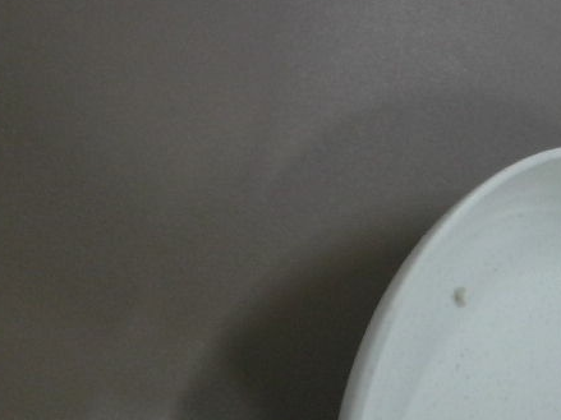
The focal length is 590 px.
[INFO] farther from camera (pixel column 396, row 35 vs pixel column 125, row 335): Pixel column 396, row 35
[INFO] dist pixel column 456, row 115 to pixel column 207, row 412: 146 mm
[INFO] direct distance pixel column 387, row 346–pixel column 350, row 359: 37 mm
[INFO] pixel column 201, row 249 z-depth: 196 mm
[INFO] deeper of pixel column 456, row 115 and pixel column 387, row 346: Pixel column 456, row 115
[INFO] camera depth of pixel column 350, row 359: 210 mm
